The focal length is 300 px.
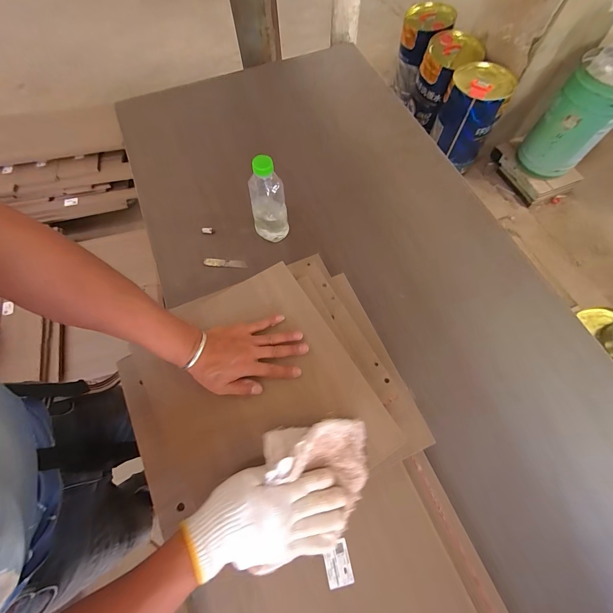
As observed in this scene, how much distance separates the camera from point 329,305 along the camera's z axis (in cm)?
55.2

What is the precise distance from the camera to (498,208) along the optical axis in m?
1.495

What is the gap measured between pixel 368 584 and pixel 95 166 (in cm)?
196.3

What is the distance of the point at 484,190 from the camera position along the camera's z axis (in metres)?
1.543

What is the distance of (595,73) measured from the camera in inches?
47.03

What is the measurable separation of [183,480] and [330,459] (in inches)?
8.48

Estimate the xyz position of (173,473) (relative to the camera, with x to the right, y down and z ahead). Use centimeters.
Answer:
(-19.5, 24.5, 43.1)

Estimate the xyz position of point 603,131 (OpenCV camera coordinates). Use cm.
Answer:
(125.8, -73.8, 124.8)

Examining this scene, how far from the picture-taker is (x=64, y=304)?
32.3cm

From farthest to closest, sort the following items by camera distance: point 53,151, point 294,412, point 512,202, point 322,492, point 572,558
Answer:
point 512,202
point 53,151
point 572,558
point 294,412
point 322,492

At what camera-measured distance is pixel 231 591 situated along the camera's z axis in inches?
40.85

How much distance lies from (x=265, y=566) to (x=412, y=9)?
7.575 feet

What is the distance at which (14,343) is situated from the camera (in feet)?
3.983

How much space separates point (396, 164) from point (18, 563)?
1.028 metres

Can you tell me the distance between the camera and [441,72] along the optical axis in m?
1.353

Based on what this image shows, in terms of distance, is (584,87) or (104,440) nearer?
(104,440)

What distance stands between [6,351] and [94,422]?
40.11 inches

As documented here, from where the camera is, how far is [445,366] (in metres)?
0.670

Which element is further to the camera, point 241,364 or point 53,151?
point 53,151

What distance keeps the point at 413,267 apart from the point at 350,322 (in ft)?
0.900

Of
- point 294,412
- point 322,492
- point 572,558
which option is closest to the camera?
point 322,492

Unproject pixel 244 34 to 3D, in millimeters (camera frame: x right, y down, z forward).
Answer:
(-221, -961, 1043)

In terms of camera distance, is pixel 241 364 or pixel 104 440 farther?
pixel 104 440
